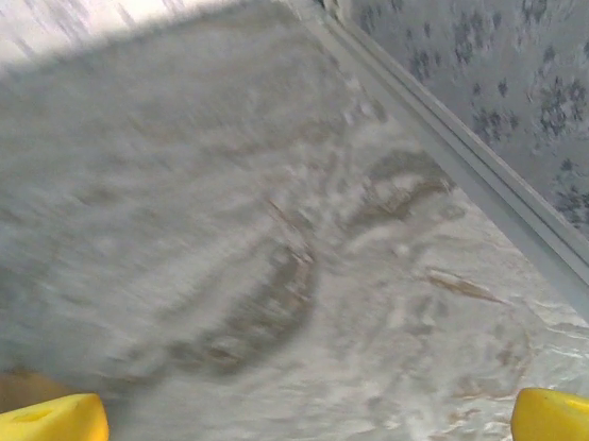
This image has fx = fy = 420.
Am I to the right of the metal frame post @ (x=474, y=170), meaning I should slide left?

no

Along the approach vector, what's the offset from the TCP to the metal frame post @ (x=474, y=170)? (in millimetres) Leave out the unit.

296

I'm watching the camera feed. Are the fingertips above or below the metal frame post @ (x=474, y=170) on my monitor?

below

